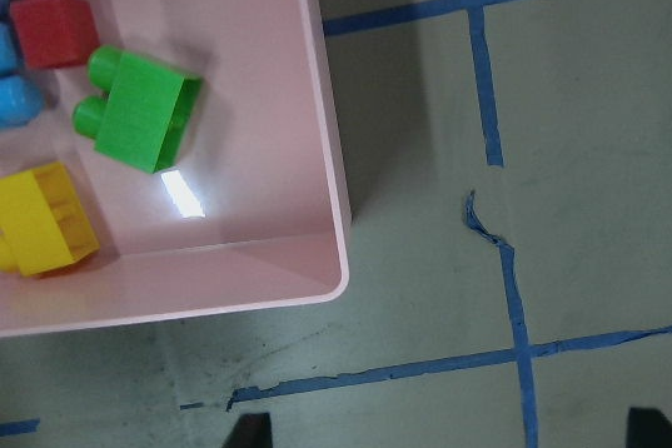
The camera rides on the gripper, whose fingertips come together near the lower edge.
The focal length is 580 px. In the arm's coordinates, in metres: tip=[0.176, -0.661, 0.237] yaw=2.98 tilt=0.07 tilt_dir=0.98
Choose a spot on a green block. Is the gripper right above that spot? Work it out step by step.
Green block: at (144, 112)
Where the gripper would land: (432, 245)
Gap right in the image: about -0.170 m
Gap up in the image: about 0.092 m
Image right, in the arm's axes = (cos(yaw), sin(yaw)) = (cos(2.98), sin(2.98)) = (-0.987, 0.161)
Image up, in the arm's axes = (-sin(yaw), cos(yaw)) = (-0.161, -0.987)
Move = gap right * image right + gap up * image up = -0.170 * (-0.987, 0.161) + 0.092 * (-0.161, -0.987) = (0.153, -0.118) m
Goal = tip + move = (0.176, -0.661) + (0.153, -0.118) = (0.329, -0.779) m
Length of the move = sqrt(0.153^2 + (-0.118)^2) = 0.193 m
Lined up (within 0.02 m)? 0.193 >= 0.02, so no
